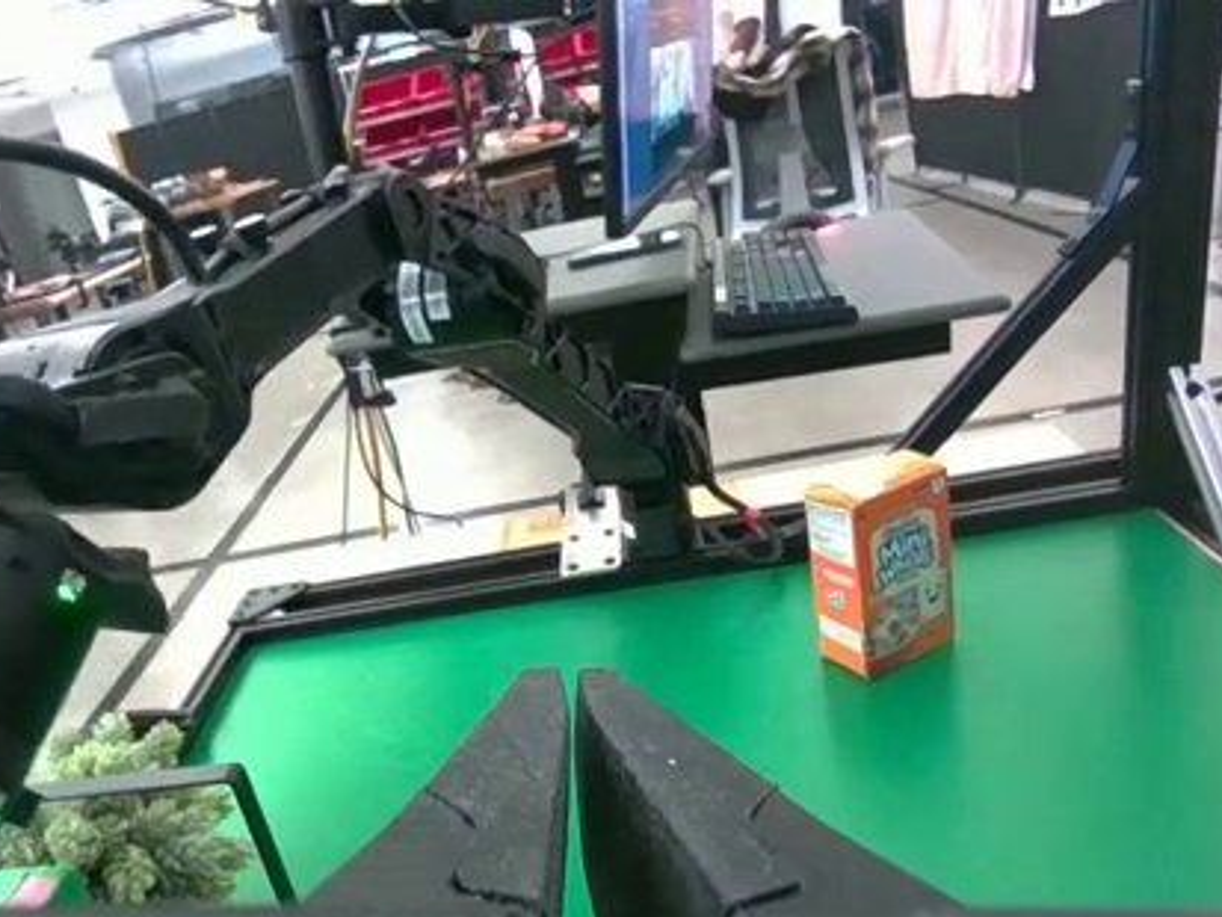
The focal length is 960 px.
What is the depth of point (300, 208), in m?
0.391
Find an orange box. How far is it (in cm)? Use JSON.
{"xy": [877, 513], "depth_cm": 55.8}
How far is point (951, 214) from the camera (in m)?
5.006
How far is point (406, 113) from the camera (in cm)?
511.2
